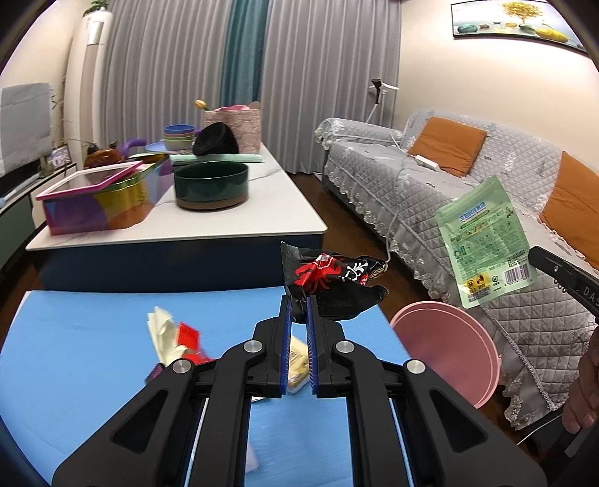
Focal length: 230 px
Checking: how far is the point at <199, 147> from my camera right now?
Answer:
It's about 61.9 cm away.
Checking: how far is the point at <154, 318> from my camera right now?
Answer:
It's about 23.7 cm away.
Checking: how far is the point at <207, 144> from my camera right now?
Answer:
It's about 61.0 cm away.
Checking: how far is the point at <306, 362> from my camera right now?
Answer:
It's about 22.7 cm away.
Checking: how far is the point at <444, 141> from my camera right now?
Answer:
It's about 113.8 cm away.
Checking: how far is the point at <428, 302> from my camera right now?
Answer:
It's about 39.9 cm away.
